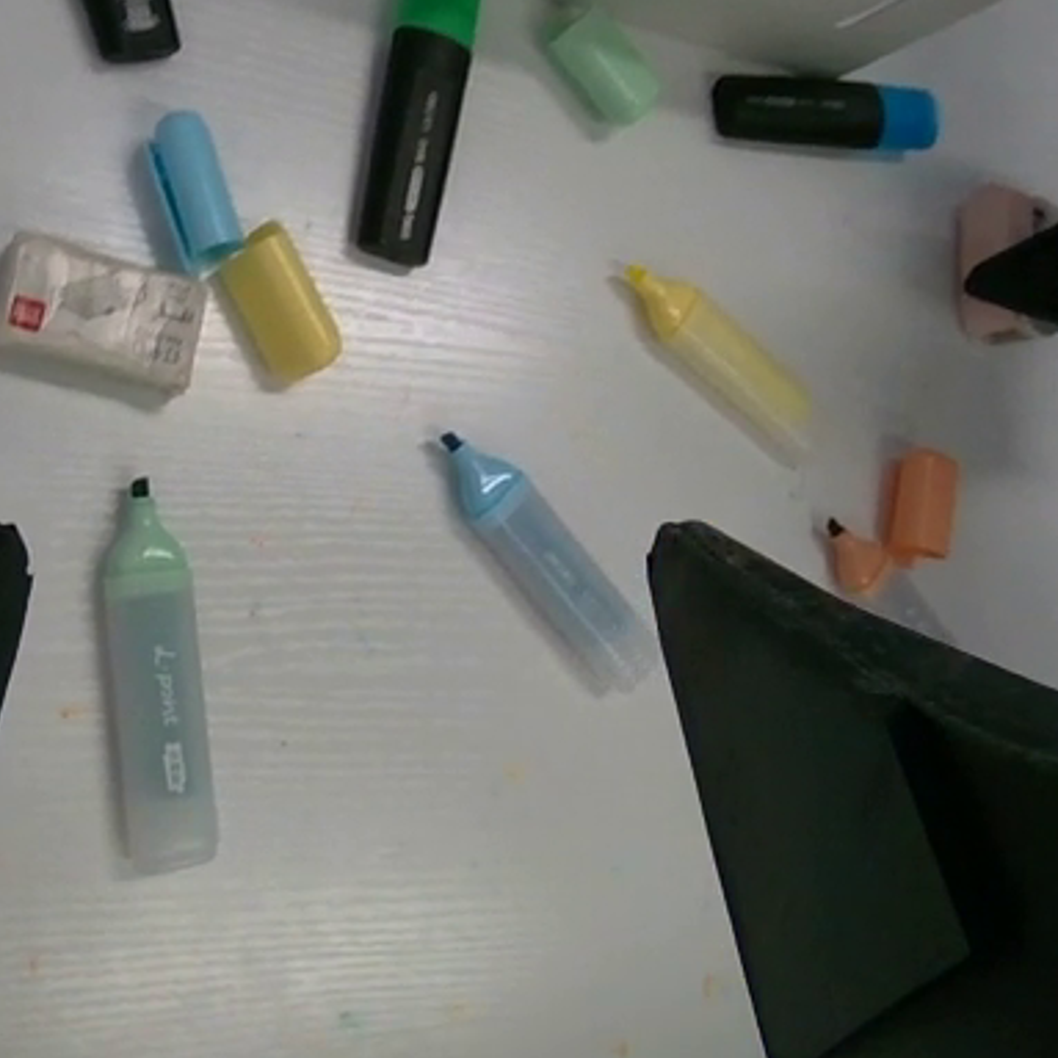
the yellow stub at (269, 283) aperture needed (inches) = 0.9
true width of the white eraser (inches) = 1.2
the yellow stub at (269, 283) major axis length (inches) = 1.6
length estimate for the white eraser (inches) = 2.0
